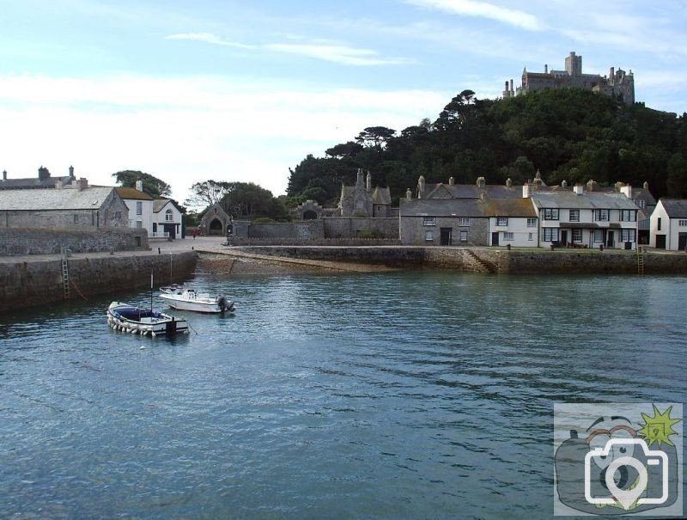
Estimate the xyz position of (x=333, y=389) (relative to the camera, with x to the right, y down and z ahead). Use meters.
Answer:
(-0.28, 3.73, 17.91)

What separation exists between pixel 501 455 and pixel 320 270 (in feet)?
135

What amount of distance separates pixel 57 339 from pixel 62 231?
21582mm

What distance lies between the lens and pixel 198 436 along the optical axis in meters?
14.4

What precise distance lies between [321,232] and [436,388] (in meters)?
56.6

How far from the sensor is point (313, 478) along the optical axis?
12359mm

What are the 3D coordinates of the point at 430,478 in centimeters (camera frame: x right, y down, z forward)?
(173, 433, 1236)

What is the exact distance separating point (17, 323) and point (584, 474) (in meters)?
24.9

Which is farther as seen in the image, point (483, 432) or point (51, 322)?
point (51, 322)

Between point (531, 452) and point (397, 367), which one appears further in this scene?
point (397, 367)

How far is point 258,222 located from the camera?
74.6 metres

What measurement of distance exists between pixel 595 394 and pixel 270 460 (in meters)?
9.63

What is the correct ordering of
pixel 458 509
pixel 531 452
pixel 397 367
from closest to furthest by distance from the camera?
pixel 458 509 → pixel 531 452 → pixel 397 367

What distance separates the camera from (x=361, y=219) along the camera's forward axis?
73.9 metres

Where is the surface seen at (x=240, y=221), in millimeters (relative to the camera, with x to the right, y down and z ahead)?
(-11865, -4468, 71938)

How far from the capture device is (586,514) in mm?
11164

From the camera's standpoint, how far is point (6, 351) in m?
22.1

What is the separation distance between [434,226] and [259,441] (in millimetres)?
52773

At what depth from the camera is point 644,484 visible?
12.2m

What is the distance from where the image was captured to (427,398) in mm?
16984

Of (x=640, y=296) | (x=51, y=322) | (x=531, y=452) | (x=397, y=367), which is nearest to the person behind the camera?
(x=531, y=452)

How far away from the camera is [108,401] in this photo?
55.0ft

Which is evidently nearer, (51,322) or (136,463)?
(136,463)
